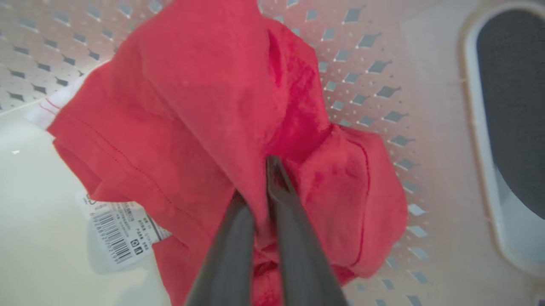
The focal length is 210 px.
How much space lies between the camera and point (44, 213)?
0.133 meters

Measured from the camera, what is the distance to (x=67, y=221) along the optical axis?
135 mm

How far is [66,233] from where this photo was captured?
134 millimetres

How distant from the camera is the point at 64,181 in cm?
13.6

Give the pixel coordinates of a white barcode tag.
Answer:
(119, 233)

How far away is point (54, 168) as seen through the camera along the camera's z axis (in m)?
0.134

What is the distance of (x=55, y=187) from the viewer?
0.135 m
